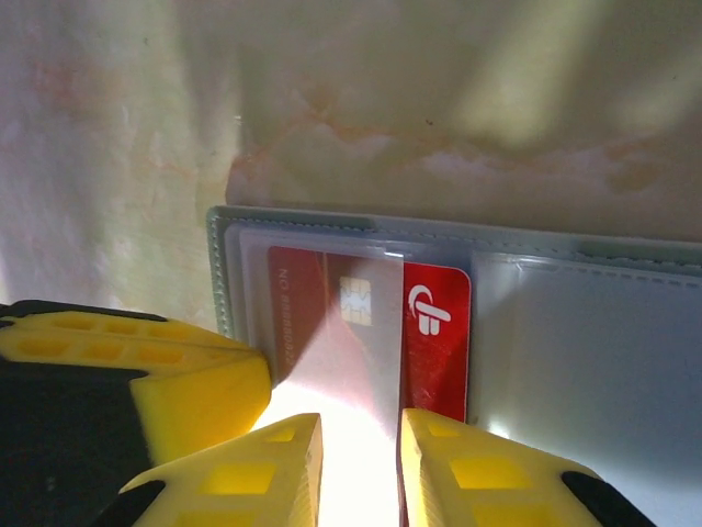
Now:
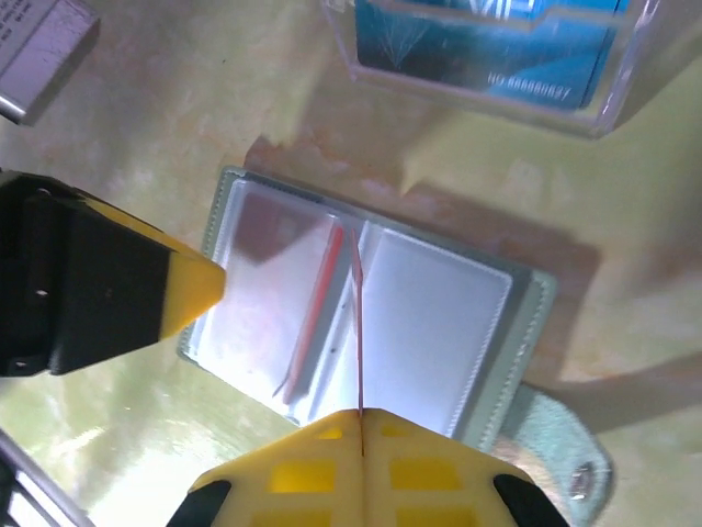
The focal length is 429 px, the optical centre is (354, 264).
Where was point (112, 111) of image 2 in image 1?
[65, 171]
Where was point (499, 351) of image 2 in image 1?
out of view
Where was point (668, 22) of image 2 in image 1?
out of view
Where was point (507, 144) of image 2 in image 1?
out of view
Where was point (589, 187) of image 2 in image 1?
out of view
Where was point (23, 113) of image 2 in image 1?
moved
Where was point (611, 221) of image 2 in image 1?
out of view
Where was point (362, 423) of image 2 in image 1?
on the gripper
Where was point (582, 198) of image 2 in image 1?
out of view
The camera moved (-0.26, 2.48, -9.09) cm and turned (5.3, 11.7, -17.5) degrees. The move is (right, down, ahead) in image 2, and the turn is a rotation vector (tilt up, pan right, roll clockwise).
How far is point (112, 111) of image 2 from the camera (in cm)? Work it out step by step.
Same point in image 1: (65, 171)
Lens distortion: small
With the camera's turn undone = (65, 171) rotated by (-5.3, -11.7, 17.5) degrees = (-27, 91)
Parallax in x = -27 - 112 = -139 px
Pixels from centre = -27 - 354 = -381 px
Depth = (focal length * move right - pixels from centre * move ahead) / parallax = (429 * (-0.26) - (-381) * (-9.09)) / (-139) = (-111.54 - 3463.29) / (-139) = -3574.83 / (-139) = 25.7 cm
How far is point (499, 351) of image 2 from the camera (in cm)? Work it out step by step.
Same point in image 1: out of view, so can't triangulate
Depth ≈ 15.4 cm
